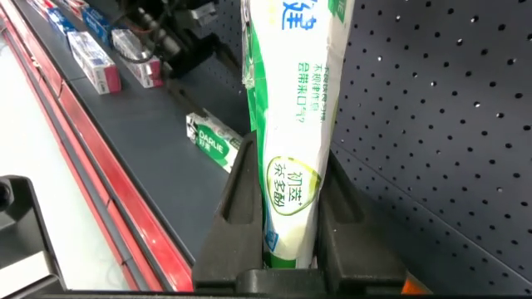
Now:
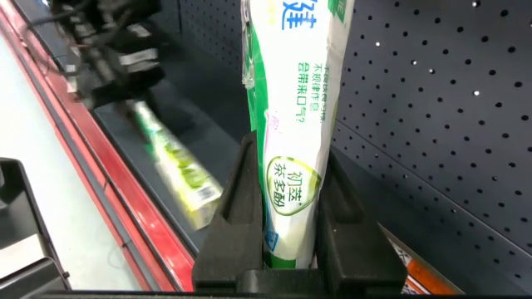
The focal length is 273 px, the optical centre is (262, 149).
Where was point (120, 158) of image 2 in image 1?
[127, 178]
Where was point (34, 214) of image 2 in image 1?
[41, 231]
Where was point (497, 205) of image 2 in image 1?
[488, 228]
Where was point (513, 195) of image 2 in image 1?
[502, 218]
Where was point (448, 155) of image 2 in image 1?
[440, 179]
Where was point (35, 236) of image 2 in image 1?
[41, 253]
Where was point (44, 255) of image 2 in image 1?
[49, 272]
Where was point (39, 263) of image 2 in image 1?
[44, 280]
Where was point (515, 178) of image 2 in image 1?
[503, 202]
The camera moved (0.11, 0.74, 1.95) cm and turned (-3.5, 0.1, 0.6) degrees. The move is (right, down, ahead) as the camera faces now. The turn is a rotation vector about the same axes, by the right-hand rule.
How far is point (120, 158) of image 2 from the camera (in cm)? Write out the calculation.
Match in image 1: (127, 178)
Lens distortion: small
With the camera's turn undone = (127, 178) rotated by (3.5, -0.1, -0.6) degrees = (127, 163)
Disparity in x = 127 - 120 = 7 px, too small to triangulate
Depth ~ 38.2 cm
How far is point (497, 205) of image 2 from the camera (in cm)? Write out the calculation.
Match in image 1: (488, 228)
Lens distortion: small
With the camera's turn undone = (488, 228) rotated by (3.5, -0.1, -0.6) degrees = (484, 208)
Disparity in x = 484 - 497 = -13 px
Pixels from centre = 484 - 262 = 222 px
Depth = (focal length * move right - pixels from centre * move ahead) / disparity = (273 * 0.11 - 222 * 1.95) / (-13) = (30.03 - 432.9) / (-13) = -402.87 / (-13) = 31.0 cm
